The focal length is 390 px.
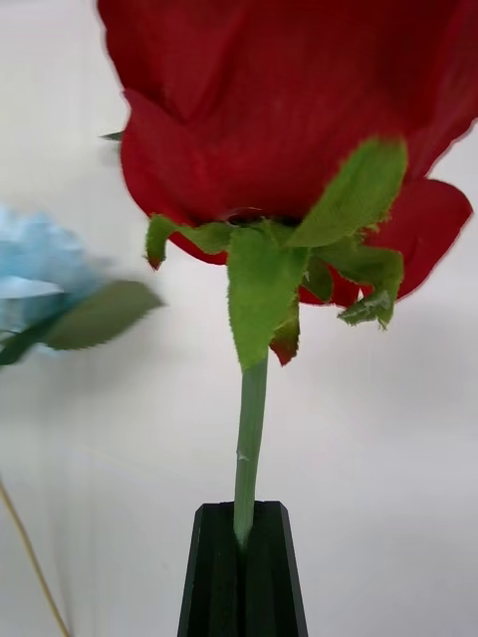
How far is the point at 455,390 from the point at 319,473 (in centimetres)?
9.8

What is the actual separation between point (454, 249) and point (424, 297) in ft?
0.113

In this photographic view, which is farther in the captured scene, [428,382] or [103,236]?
[103,236]

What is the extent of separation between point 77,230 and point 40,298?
76 millimetres

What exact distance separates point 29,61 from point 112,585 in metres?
0.379

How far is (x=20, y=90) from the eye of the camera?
0.285m

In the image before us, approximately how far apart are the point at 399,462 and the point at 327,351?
8.1 cm

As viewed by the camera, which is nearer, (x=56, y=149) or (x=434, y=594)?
(x=434, y=594)

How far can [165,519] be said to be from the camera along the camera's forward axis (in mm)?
261

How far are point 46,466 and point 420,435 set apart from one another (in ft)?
0.826

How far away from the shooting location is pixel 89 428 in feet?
0.886

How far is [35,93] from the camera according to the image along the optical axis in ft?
0.928

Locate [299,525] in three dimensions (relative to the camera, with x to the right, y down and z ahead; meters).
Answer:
(0.042, 0.131, 0.248)

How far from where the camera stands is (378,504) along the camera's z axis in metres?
0.242

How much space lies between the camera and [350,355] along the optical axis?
24.7cm

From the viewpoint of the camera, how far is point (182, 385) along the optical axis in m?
0.262

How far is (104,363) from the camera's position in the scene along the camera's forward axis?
270 millimetres

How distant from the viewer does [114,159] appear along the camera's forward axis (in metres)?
0.273

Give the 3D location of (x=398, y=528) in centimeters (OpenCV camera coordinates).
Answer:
(10.2, 12.9, 24.0)

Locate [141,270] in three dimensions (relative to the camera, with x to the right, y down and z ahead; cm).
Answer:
(-6.3, -3.4, 26.8)

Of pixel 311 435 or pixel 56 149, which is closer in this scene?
pixel 311 435
